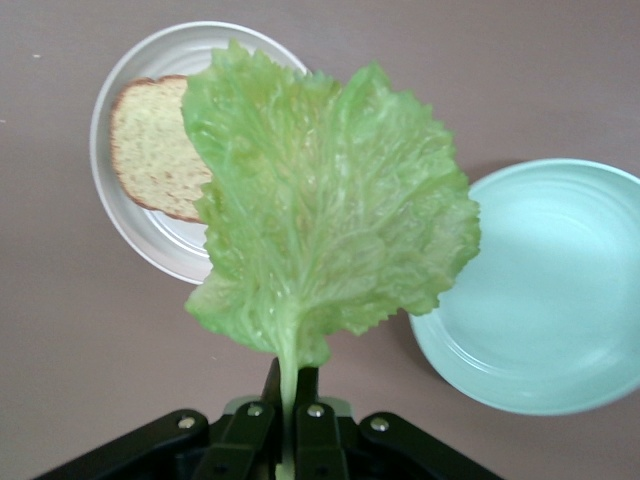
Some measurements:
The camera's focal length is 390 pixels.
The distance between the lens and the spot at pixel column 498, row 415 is 0.34 metres.
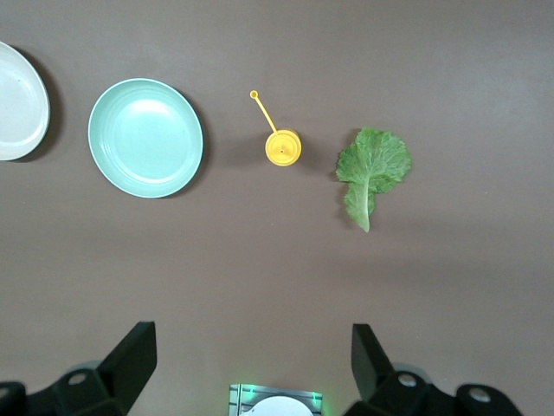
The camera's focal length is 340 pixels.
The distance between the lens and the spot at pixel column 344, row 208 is 0.60 metres.
